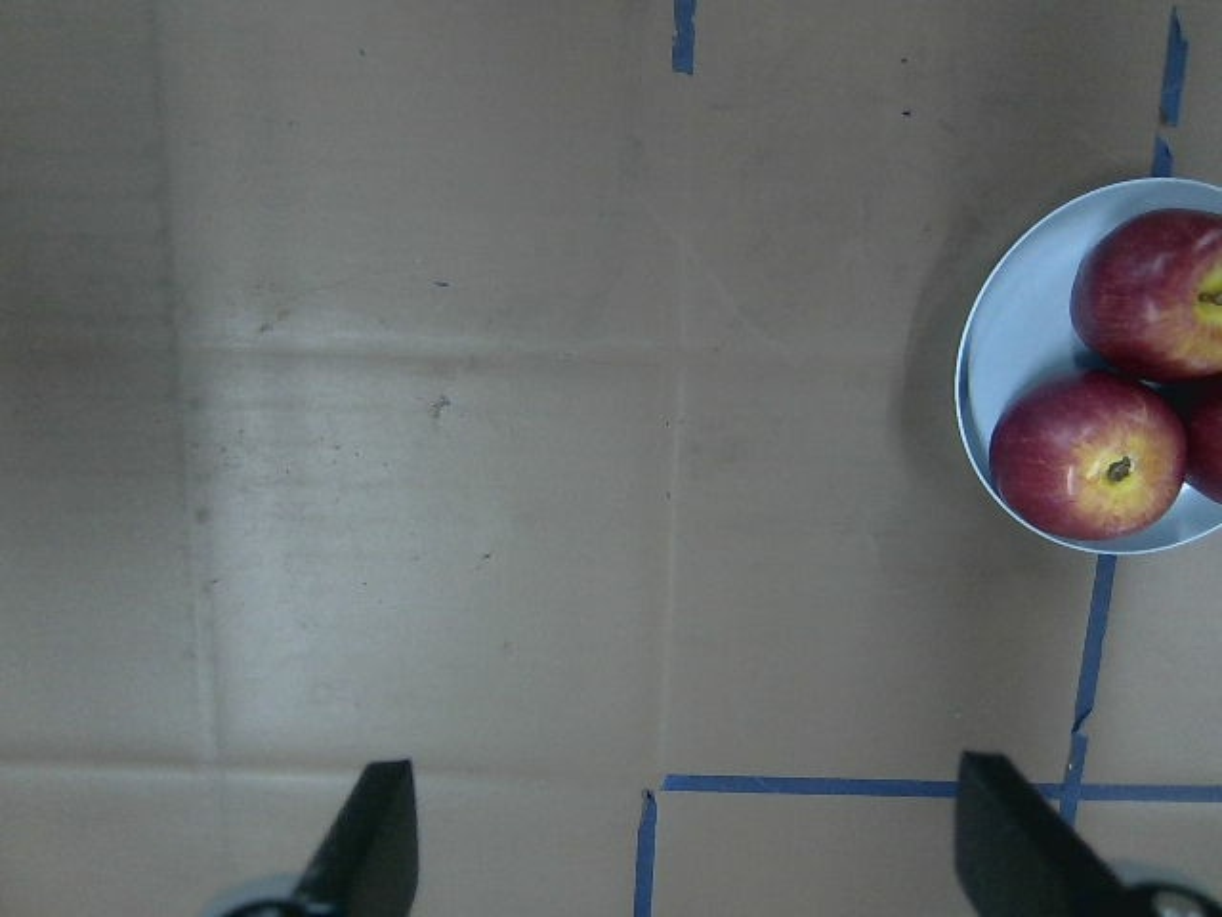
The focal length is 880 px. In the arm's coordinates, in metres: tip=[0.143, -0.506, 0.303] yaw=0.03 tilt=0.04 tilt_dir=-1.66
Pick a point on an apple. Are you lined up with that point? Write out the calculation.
Apple: at (1089, 449)
Going straight down, the gripper lands at: (643, 490)
Offset right in the picture: about 0.195 m
Offset up in the picture: about 0.028 m
Picture right, in the arm's axes = (cos(yaw), sin(yaw)) = (cos(0.03), sin(0.03)) = (1.000, 0.030)
Picture up, in the arm's axes = (-sin(yaw), cos(yaw)) = (-0.030, 1.000)
Move = offset right * picture right + offset up * picture up = 0.195 * (1.000, 0.030) + 0.028 * (-0.030, 1.000) = (0.194, 0.034) m
Goal = tip + move = (0.143, -0.506) + (0.194, 0.034) = (0.337, -0.472) m
Length of the move = sqrt(0.194^2 + 0.034^2) = 0.197 m
Lined up (within 0.02 m)? 0.197 >= 0.02, so no
